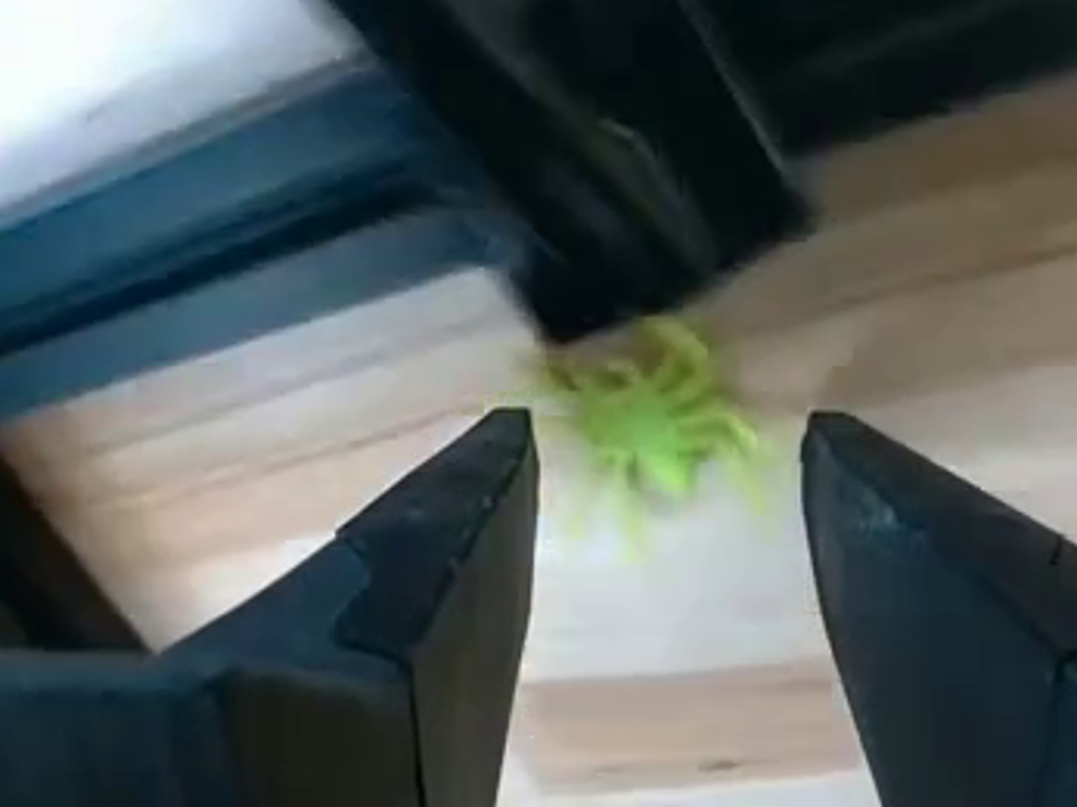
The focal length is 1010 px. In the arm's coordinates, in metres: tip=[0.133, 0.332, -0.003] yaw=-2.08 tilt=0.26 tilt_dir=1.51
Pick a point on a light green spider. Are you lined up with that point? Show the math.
Light green spider: pixel (656, 417)
Where the gripper would land: (689, 436)
Gap right in the image ≈ -0.005 m
Gap up in the image ≈ 0.002 m
Image right, in the arm's axes = (cos(yaw), sin(yaw)) = (cos(-2.08), sin(-2.08)) = (-0.487, -0.873)
Image up, in the arm's axes = (-sin(yaw), cos(yaw)) = (0.873, -0.487)
Move = gap right × image right + gap up × image up = -0.005 × (-0.487, -0.873) + 0.002 × (0.873, -0.487) = (0.004, 0.003) m
Goal = tip + move = (0.133, 0.332) + (0.004, 0.003) = (0.137, 0.335) m
Distance to move = √(0.004² + 0.003²) = 0.005 m
Lined up (within 0.02 m)? 0.005 < 0.02, so yes
